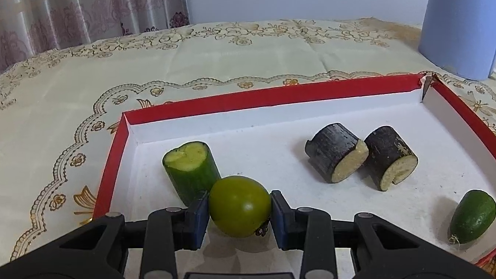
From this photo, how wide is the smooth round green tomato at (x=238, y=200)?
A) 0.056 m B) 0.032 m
B)

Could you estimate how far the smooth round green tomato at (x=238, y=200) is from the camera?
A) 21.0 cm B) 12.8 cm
B)

